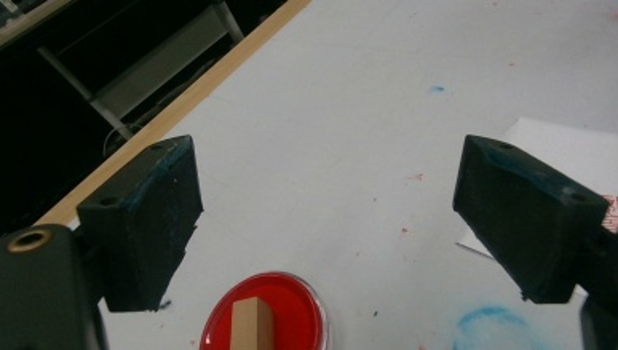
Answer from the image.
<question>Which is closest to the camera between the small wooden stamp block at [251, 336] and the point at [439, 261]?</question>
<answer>The closer one is the small wooden stamp block at [251, 336].</answer>
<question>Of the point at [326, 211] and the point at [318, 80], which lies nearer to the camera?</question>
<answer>That's the point at [326, 211].</answer>
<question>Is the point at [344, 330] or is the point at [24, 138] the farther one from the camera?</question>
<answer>The point at [24, 138] lies farther out.</answer>
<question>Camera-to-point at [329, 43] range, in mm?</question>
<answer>The camera is 409 mm from the point at [329, 43].</answer>
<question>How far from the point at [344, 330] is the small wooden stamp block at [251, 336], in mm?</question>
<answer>I'd say 55 mm.</answer>
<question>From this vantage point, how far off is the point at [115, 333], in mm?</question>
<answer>Around 252 mm.</answer>
